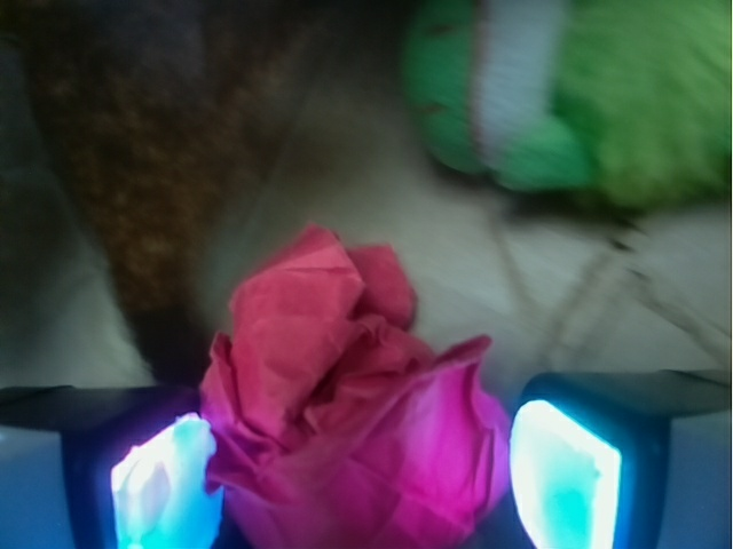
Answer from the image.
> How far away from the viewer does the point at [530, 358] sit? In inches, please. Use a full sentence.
Judging by eye, the point at [530, 358] is 3.1 inches from the camera.
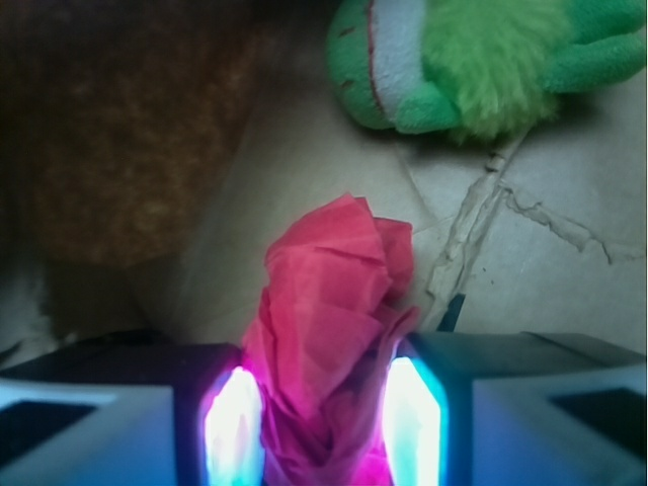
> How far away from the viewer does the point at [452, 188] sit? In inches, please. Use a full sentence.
Judging by eye, the point at [452, 188] is 3.8 inches from the camera.
